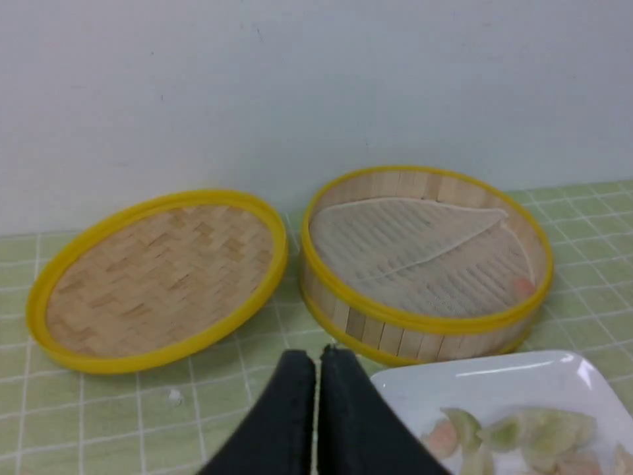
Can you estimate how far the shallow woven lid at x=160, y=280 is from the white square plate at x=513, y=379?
Approx. 35.8 cm

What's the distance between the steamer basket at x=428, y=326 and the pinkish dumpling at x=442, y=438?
Approx. 9.3 cm

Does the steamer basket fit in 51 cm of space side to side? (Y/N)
Y

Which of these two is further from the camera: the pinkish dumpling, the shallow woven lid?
The shallow woven lid

